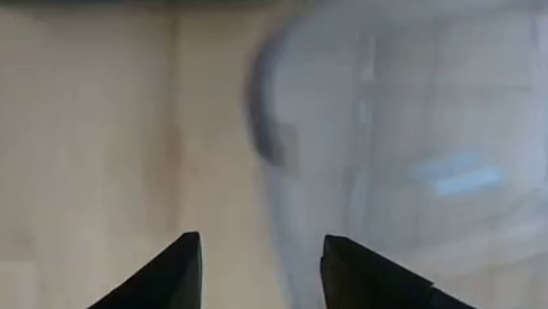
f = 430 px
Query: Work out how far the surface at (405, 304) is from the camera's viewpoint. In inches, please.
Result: around 2.8 inches
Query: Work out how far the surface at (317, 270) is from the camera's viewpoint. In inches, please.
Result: around 12.2 inches
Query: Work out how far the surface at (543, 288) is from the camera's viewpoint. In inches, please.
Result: around 13.7 inches
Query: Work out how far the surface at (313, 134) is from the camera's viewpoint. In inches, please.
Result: around 11.5 inches
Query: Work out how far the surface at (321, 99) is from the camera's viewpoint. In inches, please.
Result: around 11.4 inches
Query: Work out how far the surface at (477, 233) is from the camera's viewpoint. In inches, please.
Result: around 12.8 inches
